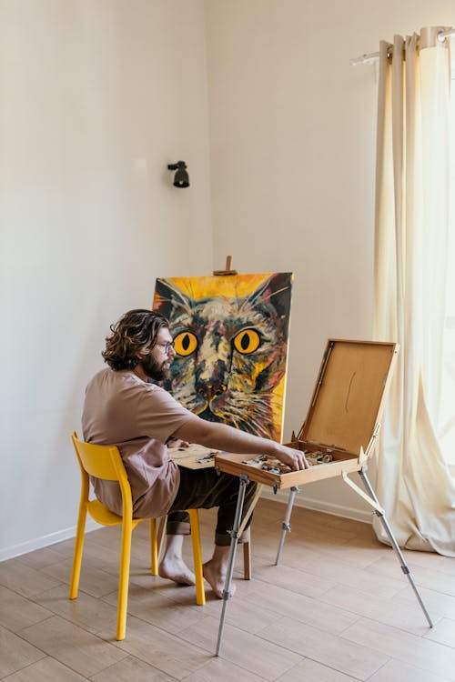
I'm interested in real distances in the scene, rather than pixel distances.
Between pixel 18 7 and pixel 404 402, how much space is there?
7.95 ft

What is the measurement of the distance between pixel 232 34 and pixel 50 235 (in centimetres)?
159

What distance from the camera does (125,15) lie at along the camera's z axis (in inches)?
132

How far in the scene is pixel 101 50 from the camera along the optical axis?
10.7ft

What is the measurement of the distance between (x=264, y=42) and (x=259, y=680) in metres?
3.03

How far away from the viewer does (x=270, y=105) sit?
3.53 m

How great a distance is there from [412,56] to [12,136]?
5.76 ft

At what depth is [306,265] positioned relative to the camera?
3455mm

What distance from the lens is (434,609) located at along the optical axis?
2359 mm

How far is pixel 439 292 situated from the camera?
2.84 metres

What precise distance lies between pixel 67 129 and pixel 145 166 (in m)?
0.50

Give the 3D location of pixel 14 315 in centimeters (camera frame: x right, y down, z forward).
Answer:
(-95, -11, 296)

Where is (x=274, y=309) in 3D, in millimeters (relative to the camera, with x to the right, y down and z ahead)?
(200, -134, 2828)

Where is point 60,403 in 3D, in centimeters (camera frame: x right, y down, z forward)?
(-80, 30, 316)

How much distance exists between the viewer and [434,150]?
9.19ft

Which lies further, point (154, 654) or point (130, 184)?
point (130, 184)

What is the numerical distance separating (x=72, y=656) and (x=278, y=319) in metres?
1.48

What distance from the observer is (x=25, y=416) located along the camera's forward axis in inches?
119

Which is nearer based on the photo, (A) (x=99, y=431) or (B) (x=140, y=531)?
(A) (x=99, y=431)

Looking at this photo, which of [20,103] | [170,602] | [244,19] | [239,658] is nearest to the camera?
[239,658]

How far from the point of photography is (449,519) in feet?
9.45

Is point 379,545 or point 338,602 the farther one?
point 379,545

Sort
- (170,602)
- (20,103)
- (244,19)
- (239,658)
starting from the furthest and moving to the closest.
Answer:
(244,19)
(20,103)
(170,602)
(239,658)
